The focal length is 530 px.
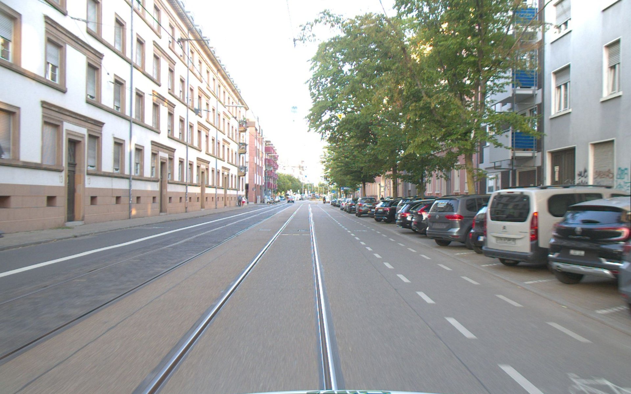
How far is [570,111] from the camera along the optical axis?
72.4 ft

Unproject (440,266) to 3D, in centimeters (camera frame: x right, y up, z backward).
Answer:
(275, -158, -1219)

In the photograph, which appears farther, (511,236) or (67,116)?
(67,116)

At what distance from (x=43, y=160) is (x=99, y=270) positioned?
12.4m

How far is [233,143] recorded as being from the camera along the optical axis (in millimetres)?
72268

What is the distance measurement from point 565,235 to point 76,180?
2148 centimetres

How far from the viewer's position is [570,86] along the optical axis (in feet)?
73.6

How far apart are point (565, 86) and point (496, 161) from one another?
7.87 meters

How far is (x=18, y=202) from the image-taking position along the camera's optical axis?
62.2 ft

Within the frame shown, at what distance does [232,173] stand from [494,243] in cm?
6228

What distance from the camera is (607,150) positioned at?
19.5 meters

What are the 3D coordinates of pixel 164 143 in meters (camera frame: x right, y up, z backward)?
(-11.18, 3.39, -37.92)

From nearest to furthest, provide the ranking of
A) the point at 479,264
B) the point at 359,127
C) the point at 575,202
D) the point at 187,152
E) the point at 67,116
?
the point at 575,202 → the point at 479,264 → the point at 67,116 → the point at 359,127 → the point at 187,152

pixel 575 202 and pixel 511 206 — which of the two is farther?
pixel 511 206

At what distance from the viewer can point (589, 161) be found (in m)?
20.5

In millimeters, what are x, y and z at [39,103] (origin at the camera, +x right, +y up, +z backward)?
(-10772, 3305, -20320)

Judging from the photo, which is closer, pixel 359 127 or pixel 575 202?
pixel 575 202

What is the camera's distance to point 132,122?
3095cm

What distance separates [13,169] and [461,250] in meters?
15.4

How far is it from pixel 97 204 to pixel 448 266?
64.4 ft

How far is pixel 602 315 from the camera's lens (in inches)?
289

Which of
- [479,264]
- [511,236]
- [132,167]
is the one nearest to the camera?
[511,236]

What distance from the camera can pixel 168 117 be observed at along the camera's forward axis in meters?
39.1
